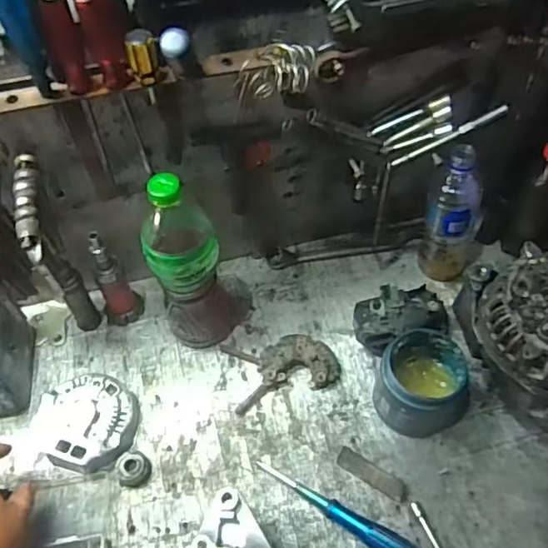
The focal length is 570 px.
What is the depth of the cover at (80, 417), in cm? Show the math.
Endpoints: (33, 419), (140, 419)
True span ≈ 12.6 cm
Apparent span = 140 - 33 = 107 px
Distance = focal length × true span / apparent span = 570 × 12.6 / 107 = 67.1 cm
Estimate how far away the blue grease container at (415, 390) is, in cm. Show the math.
Endpoints: (421, 328), (421, 438)
True span ≈ 12.6 cm
Apparent span = 438 - 328 = 110 px
Distance = focal length × true span / apparent span = 570 × 12.6 / 110 = 65.3 cm
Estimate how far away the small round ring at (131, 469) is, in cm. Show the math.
Endpoints: (133, 450), (133, 488)
True span ≈ 4.3 cm
Apparent span = 488 - 450 = 38 px
Distance = focal length × true span / apparent span = 570 × 4.3 / 38 = 64.5 cm
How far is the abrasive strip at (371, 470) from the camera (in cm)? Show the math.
Endpoints: (338, 453), (407, 496)
True span ≈ 9.0 cm
Apparent span = √((407 - 338)² + (496 - 453)²) = 81 px
Distance = focal length × true span / apparent span = 570 × 9.0 / 81 = 63.3 cm
